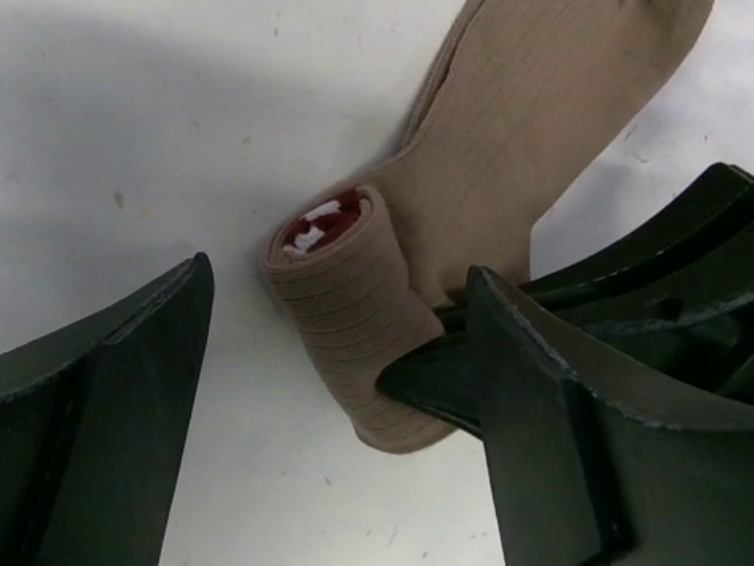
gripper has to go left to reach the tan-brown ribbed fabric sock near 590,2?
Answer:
Nope
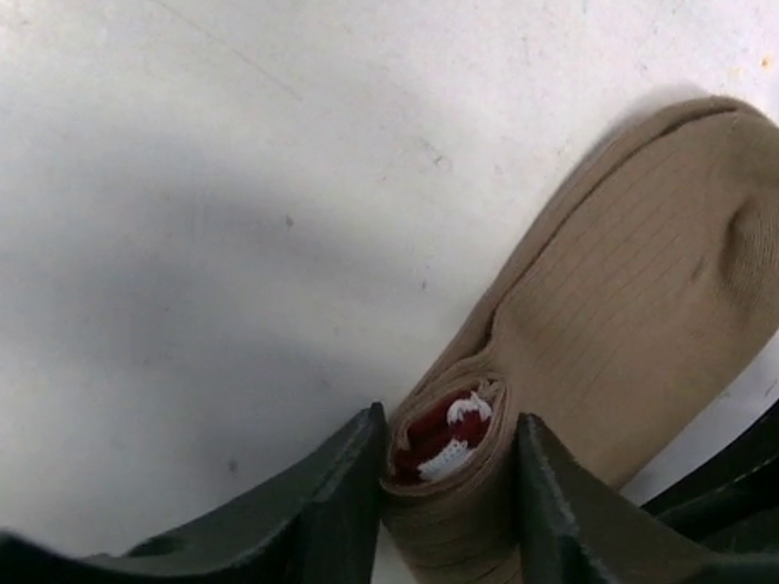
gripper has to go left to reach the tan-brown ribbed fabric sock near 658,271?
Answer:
Nope
